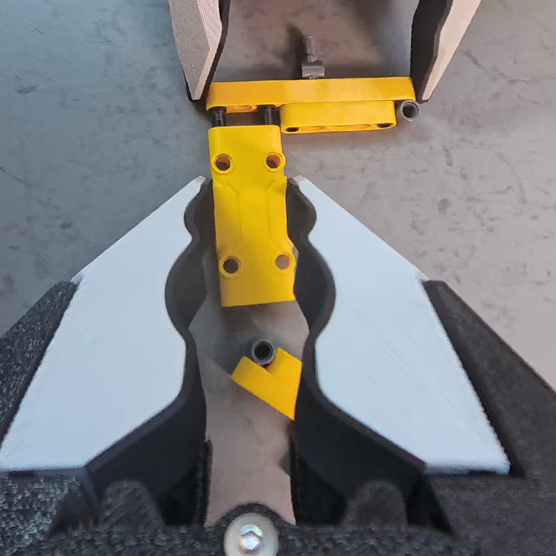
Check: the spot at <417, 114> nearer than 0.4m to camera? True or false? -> True
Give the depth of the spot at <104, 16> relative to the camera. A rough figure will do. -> 0.15m
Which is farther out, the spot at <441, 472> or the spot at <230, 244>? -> The spot at <230, 244>
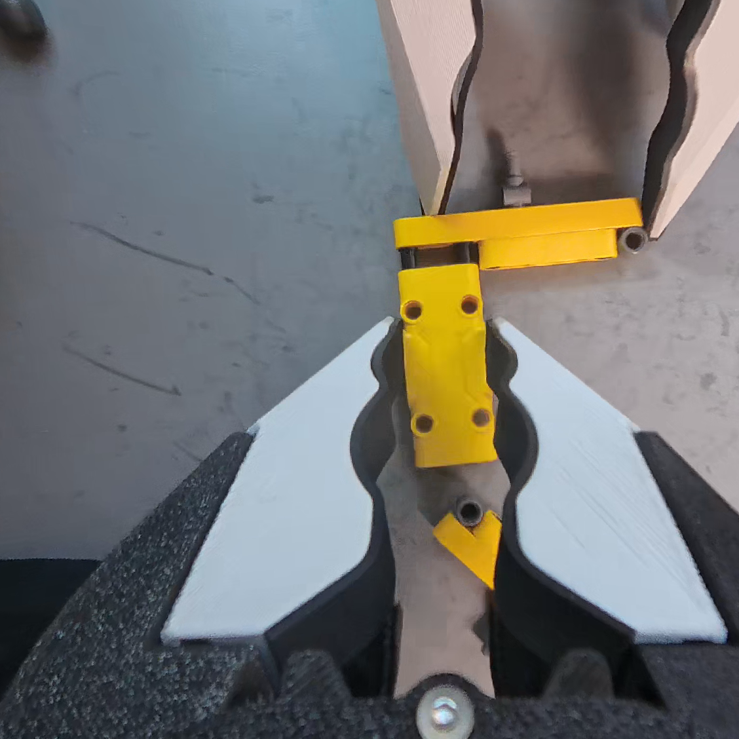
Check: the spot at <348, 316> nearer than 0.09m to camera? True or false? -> False
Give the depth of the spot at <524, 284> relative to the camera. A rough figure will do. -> 0.15m
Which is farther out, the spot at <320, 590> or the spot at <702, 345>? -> The spot at <702, 345>
